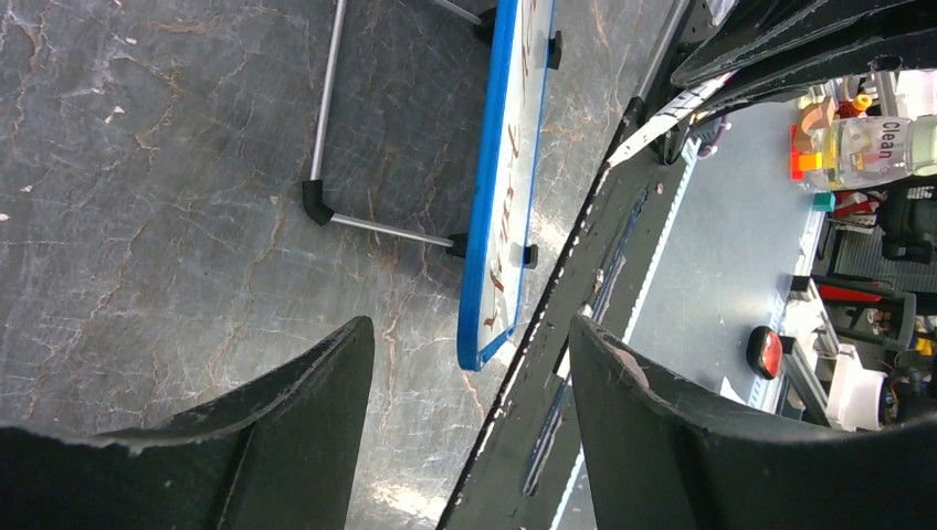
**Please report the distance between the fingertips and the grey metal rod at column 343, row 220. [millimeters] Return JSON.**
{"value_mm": 154}

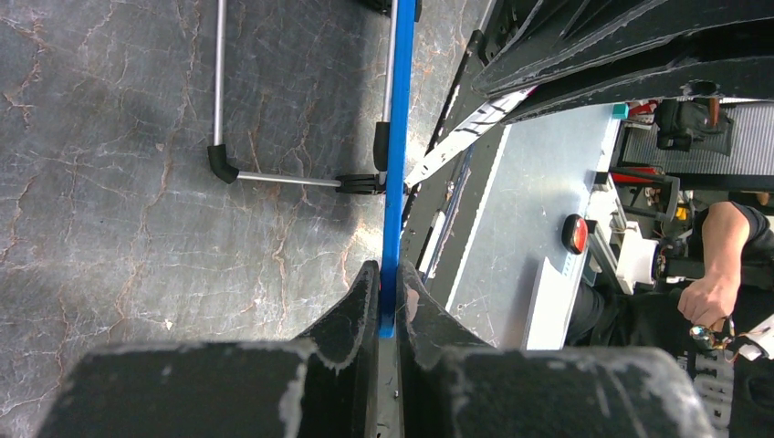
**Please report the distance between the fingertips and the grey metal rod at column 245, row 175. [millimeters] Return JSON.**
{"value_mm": 156}

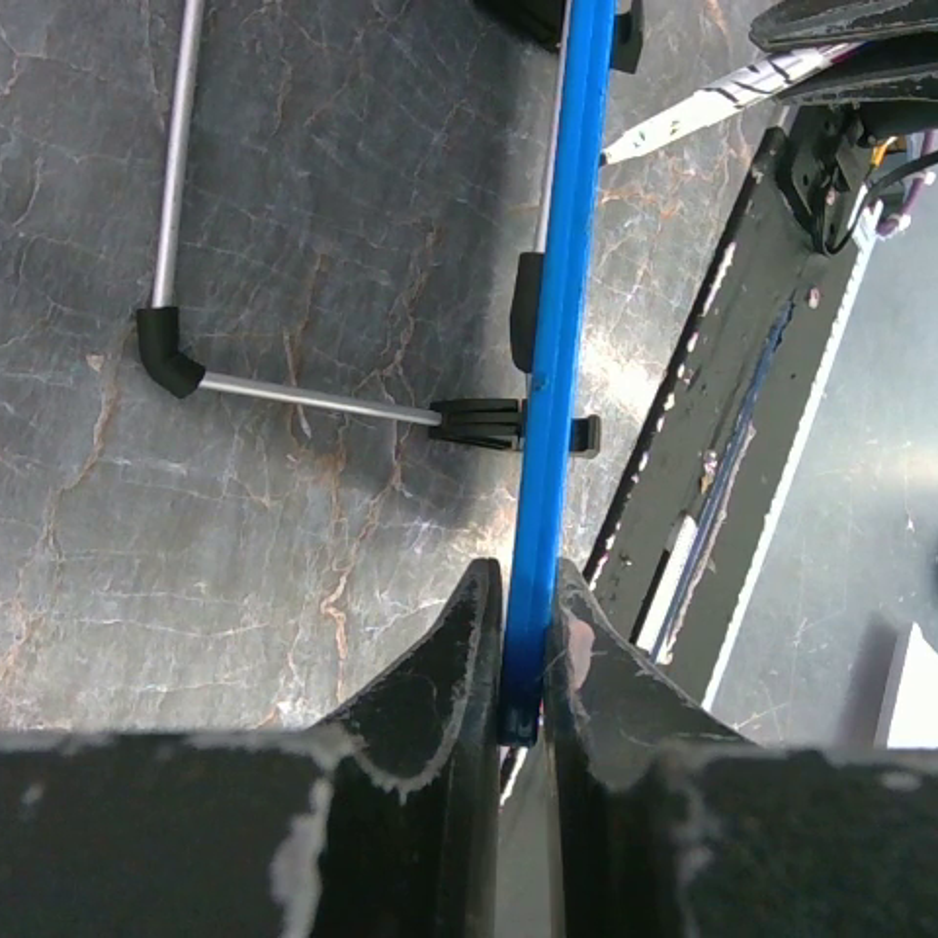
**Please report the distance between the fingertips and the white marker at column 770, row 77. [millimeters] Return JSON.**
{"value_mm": 165}

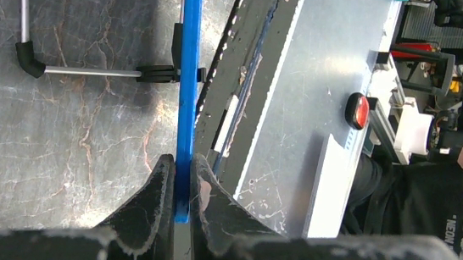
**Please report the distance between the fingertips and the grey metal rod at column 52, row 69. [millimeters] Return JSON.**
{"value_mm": 151}

